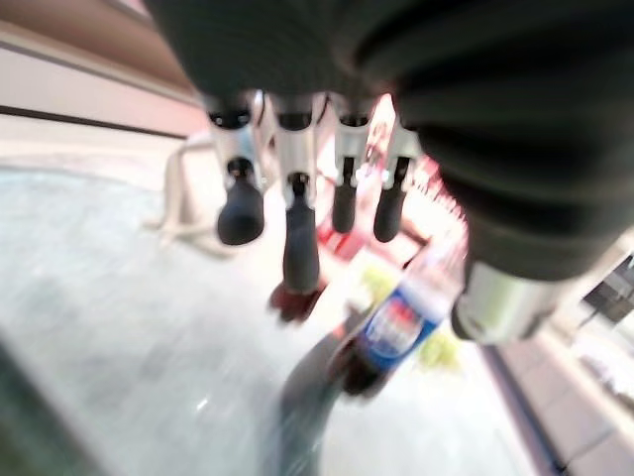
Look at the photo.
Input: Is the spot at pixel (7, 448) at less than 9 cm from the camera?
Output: No.
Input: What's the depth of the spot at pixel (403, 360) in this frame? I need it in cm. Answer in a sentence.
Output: It's roughly 29.7 cm from the lens.
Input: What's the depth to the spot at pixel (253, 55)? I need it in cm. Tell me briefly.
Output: Approximately 6.4 cm.
